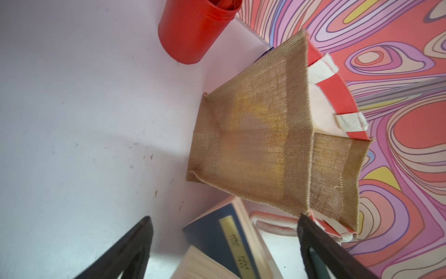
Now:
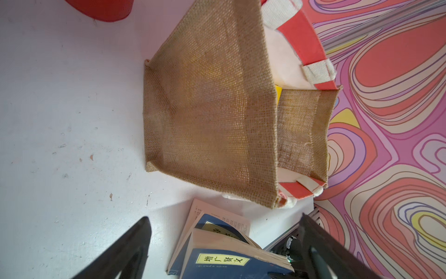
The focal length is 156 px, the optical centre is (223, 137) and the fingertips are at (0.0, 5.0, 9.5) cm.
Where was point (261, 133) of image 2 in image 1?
[298, 157]
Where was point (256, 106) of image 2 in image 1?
[295, 137]
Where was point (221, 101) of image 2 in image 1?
[265, 130]
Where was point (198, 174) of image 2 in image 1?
[235, 186]
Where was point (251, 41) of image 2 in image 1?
[297, 91]
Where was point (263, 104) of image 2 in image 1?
[301, 136]
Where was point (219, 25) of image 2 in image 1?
[272, 77]
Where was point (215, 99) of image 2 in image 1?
[260, 128]
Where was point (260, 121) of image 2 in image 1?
[298, 148]
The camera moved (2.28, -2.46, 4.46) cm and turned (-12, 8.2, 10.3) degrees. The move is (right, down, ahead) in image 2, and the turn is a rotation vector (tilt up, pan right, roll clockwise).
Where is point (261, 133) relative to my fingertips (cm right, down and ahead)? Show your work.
In image 1: (298, 157)
Lens distortion: small
With the camera's turn undone = (298, 157) rotated by (12, -8.2, -10.3) degrees = (272, 113)
Parallax in y = 113 - 133 = -20 px
Pixels from centre = 113 - 137 = -24 px
Depth = (focal length · move down - pixels from centre · move ahead) / parallax = (156 · (-2.46) - (-24) · 4.46) / (-20) = (-383.76 - (-107.04)) / (-20) = -276.72 / (-20) = 13.8 cm
Right of the camera = (x - centre x) · depth / focal length = (261 - 223) · 13.8 / 156 = 3.4 cm
Down from the camera = (y - centre y) · depth / focal length = (133 - 137) · 13.8 / 156 = -0.4 cm
From the fingertips = (right, down, depth) - fingertips = (3.4, -0.4, 13.8) - (0.0, 5.0, 9.5) = (3.4, -5.4, 4.3) cm
Between the fingers? no
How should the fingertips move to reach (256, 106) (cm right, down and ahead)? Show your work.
In image 1: (295, 137)
Lens distortion: small, but non-square pixels can throw off triangulation
Estimated depth ≈ 13.1 cm
Right of the camera ≈ 2.8 cm
Down from the camera ≈ -2.4 cm
From the fingertips = (right, down, depth) - fingertips = (2.8, -2.4, 13.1) - (0.0, 5.0, 9.5) = (2.8, -7.4, 3.6) cm
Between the fingers? no
